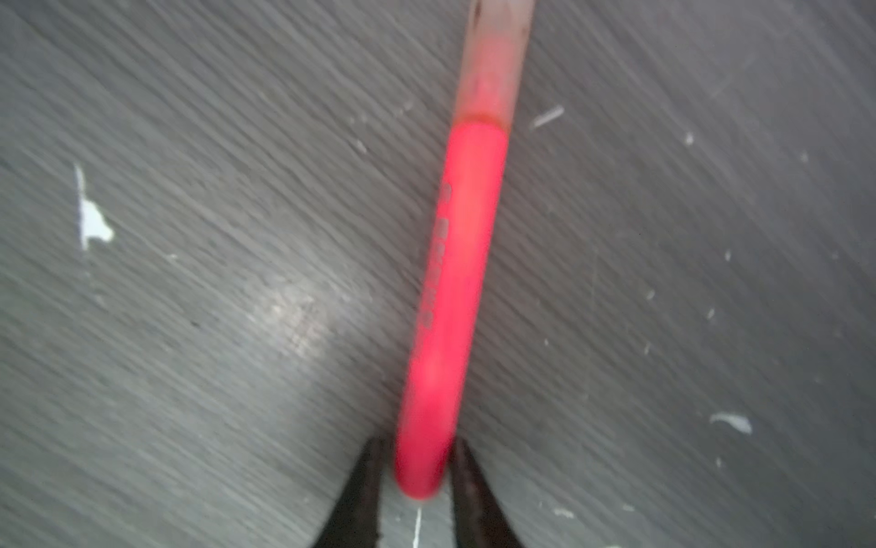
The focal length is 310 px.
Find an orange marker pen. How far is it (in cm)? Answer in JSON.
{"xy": [500, 19], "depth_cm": 7.1}
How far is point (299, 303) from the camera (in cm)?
9.0
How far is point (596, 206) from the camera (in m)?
0.09
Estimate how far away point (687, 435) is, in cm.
10.3
